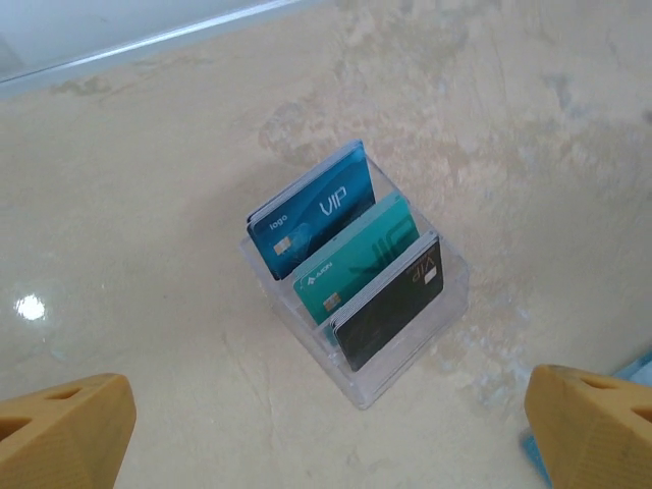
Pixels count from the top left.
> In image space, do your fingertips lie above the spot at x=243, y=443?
Yes.
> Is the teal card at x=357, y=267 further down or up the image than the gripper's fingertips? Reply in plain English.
In the image, the teal card at x=357, y=267 appears further up.
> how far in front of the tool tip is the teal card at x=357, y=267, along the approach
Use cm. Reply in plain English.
Around 14.3 centimetres forward.
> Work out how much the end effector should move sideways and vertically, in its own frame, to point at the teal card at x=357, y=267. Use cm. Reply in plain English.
It's 2.0 centimetres right and 4.9 centimetres down.
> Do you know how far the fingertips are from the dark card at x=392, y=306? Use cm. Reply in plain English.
roughly 15.7 centimetres
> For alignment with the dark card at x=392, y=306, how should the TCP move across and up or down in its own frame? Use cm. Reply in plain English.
It's 4.2 centimetres right and 7.1 centimetres down.
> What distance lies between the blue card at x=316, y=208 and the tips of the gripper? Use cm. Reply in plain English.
Looks like 16.1 centimetres.
